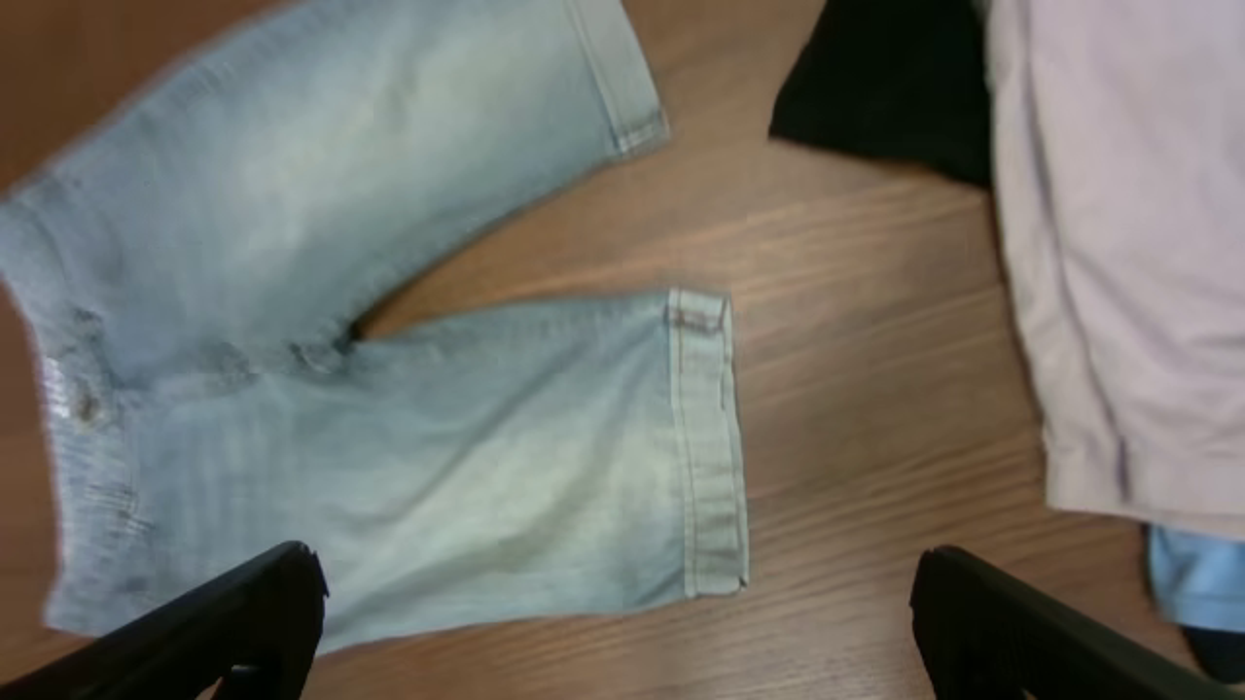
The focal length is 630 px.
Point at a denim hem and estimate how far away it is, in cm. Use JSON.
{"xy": [703, 376], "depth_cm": 39.0}
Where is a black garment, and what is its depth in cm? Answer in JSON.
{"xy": [884, 98], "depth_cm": 35.9}
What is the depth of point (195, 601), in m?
0.072
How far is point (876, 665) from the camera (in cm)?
36.5
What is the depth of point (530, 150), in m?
0.416
